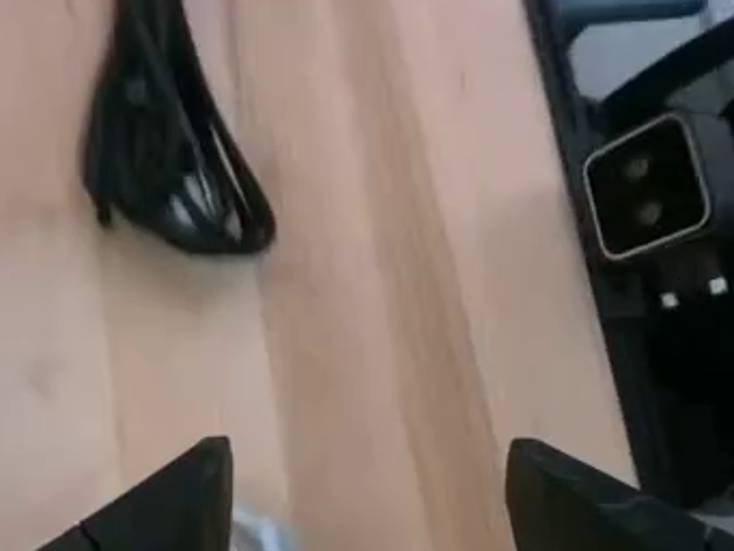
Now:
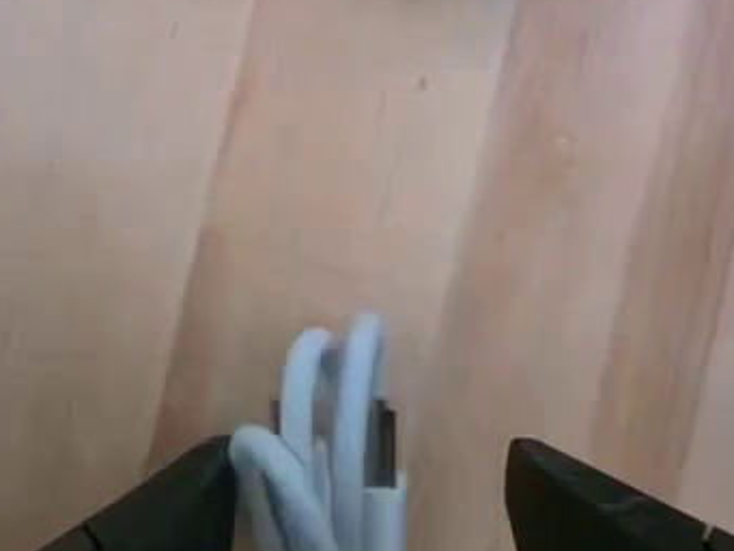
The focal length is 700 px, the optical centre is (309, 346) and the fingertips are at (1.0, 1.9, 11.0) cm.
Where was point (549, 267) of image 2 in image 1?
[350, 443]
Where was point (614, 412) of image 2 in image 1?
[442, 526]
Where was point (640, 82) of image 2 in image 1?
[359, 303]
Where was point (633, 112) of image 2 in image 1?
[364, 323]
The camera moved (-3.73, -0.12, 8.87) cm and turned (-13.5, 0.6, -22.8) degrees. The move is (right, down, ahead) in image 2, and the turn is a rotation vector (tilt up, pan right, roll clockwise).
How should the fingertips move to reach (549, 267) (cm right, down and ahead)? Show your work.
In image 1: (350, 443)
Lens distortion: small
With the camera's turn undone = (350, 443) rotated by (13.5, -0.6, 22.8) degrees = (334, 288)
Disparity in x = 334 - 549 = -215 px
Pixels from centre = 334 - 309 = 25 px
Depth = (focal length × move right - pixels from centre × move ahead) / disparity = (700 × (-3.73) - 25 × 8.87) / (-215) = (-2611 - 221.75) / (-215) = -2832.75 / (-215) = 13.2 cm
Right of the camera = (x - centre x) × depth / focal length = (549 - 309) × 13.2 / 700 = 4.5 cm
Down from the camera = (y - centre y) × depth / focal length = (267 - 346) × 13.2 / 700 = -1.5 cm
Offset = (right, down, depth) - fingertips = (4.5, -1.5, 13.2) - (1.0, 1.9, 11.0) = (3.5, -3.4, 2.2) cm
If I closed now, would that point be between the fingertips? no
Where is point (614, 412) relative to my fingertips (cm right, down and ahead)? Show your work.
In image 1: (442, 526)
Lens distortion: small
With the camera's turn undone = (442, 526) rotated by (13.5, -0.6, 22.8) degrees = (384, 395)
Disparity in x = 384 - 614 = -230 px
Pixels from centre = 384 - 309 = 75 px
Depth = (focal length × move right - pixels from centre × move ahead) / disparity = (700 × (-3.73) - 75 × 8.87) / (-230) = (-2611 - 665.25) / (-230) = -3276.25 / (-230) = 14.2 cm
Right of the camera = (x - centre x) × depth / focal length = (614 - 309) × 14.2 / 700 = 6.2 cm
Down from the camera = (y - centre y) × depth / focal length = (412 - 346) × 14.2 / 700 = 1.3 cm
Offset = (right, down, depth) - fingertips = (6.2, 1.3, 14.2) - (1.0, 1.9, 11.0) = (5.2, -0.6, 3.2) cm
If I closed now, would that point be between the fingertips? no
